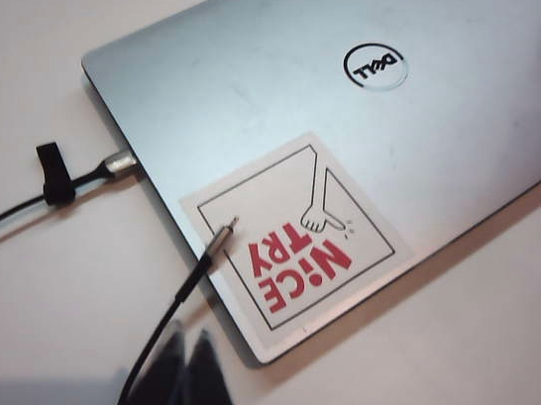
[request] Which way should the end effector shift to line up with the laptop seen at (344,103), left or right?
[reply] Right.
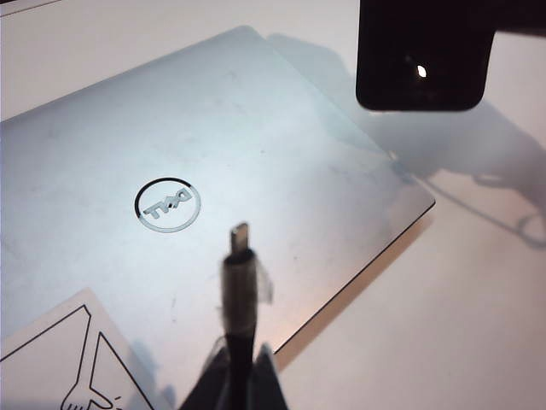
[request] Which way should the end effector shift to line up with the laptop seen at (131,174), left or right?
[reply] Left.
